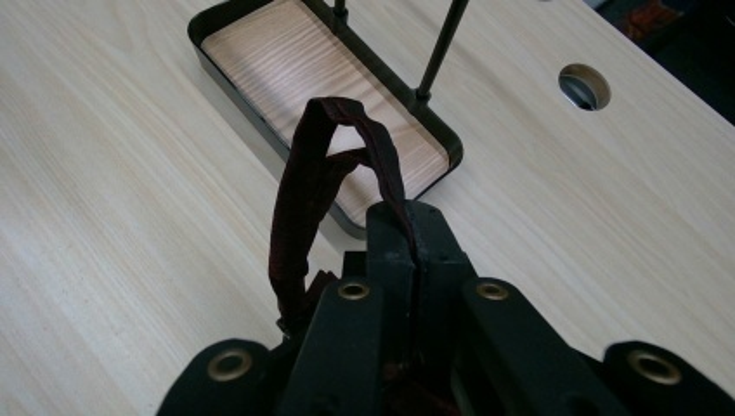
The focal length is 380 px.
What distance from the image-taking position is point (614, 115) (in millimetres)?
325

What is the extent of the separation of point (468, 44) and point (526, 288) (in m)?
0.212

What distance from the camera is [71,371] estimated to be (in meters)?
0.212

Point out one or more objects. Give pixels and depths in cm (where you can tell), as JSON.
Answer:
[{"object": "tray", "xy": [286, 59], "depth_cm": 28.7}, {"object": "strap", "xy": [299, 193]}]

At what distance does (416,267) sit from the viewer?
0.083 meters

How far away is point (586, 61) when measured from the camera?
342 mm

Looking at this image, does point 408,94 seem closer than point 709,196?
Yes

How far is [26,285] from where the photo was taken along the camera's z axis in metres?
0.224

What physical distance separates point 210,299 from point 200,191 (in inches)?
2.88

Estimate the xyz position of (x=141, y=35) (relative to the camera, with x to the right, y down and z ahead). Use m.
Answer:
(-0.173, -0.134, 0.288)

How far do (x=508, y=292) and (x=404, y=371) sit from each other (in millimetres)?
31

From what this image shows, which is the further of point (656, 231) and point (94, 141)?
point (656, 231)

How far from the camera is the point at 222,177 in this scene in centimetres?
26.1

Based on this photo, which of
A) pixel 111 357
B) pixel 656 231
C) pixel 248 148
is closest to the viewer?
pixel 111 357

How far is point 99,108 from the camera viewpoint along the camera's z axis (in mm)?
264

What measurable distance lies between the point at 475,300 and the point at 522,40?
1.116 ft

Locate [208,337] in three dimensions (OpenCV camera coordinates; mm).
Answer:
(-95, 78, 228)

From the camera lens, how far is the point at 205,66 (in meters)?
0.273
